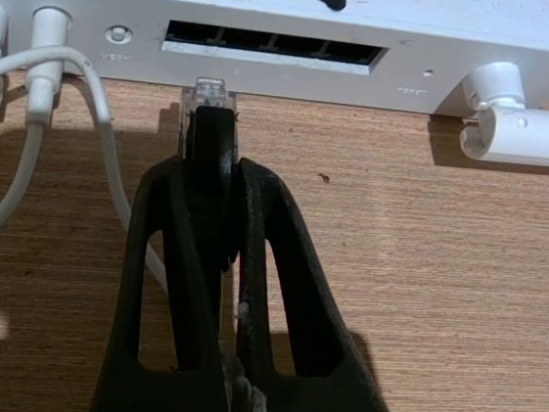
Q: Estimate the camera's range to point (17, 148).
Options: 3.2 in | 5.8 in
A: 5.8 in
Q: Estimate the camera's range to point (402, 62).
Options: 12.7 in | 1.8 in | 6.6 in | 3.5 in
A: 6.6 in
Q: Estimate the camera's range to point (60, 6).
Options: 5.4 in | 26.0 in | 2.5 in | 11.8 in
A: 5.4 in
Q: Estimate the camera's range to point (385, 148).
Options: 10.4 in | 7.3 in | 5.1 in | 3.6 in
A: 7.3 in
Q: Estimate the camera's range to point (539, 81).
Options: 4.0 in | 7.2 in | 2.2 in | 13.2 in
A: 7.2 in
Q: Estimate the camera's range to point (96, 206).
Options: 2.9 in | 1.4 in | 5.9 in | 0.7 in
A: 5.9 in
